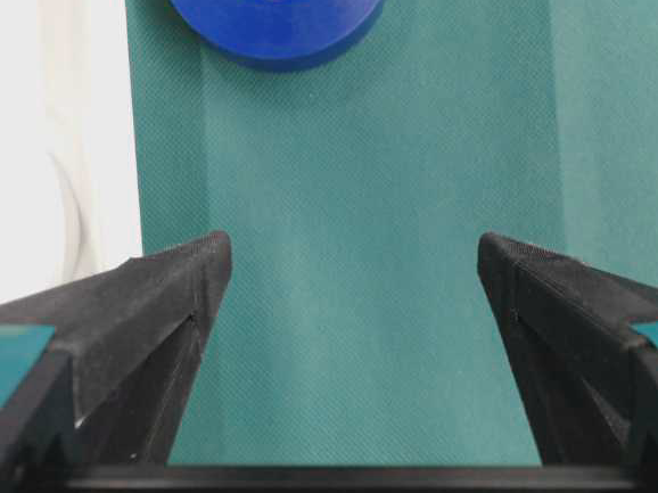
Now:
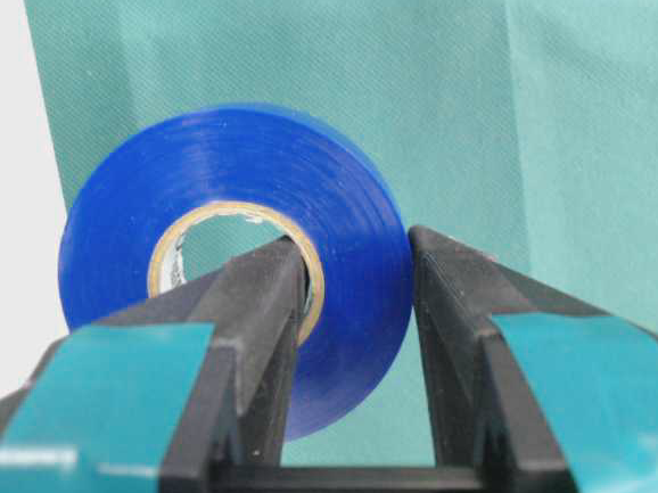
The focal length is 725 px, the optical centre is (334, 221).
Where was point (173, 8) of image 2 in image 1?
out of view
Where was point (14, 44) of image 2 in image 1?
out of view
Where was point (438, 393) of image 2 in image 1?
on the gripper
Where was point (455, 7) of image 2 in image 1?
out of view
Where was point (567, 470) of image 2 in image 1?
on the gripper
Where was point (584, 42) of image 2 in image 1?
out of view
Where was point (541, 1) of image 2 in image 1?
out of view
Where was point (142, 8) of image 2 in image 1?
out of view
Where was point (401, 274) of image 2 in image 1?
moved
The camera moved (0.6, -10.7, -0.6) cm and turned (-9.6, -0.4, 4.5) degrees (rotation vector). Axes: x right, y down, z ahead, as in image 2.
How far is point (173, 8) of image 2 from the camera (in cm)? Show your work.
In image 1: out of view, so can't triangulate
Estimated depth ≈ 22.4 cm
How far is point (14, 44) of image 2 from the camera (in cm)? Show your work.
In image 1: out of view, so can't triangulate
Estimated depth ≈ 22.5 cm
